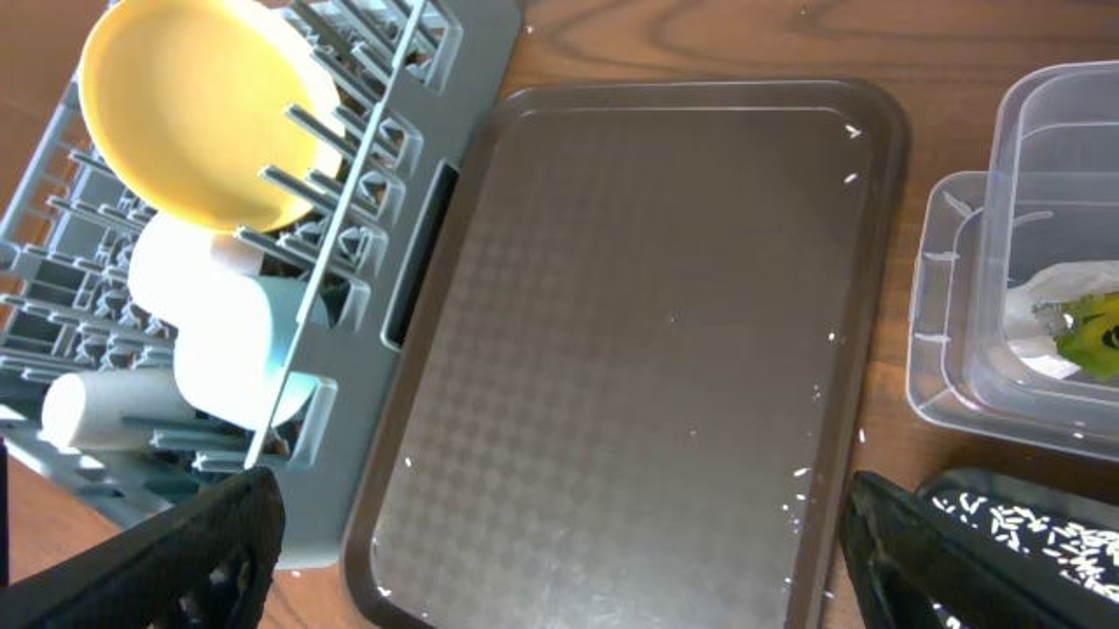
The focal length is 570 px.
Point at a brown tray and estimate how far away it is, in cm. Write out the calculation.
Pixel: (632, 373)
Edges: (414, 315), (856, 398)
Apparent size = sqrt((856 - 414)^2 + (398 - 315)^2) = 450 px
Real size ≈ 30.0 cm
Distance from the camera = focal length * real size / apparent size = 570 * 30.0 / 450 = 38.0 cm
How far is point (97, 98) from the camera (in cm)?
37.5
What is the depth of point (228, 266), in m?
0.45
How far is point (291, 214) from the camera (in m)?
0.47
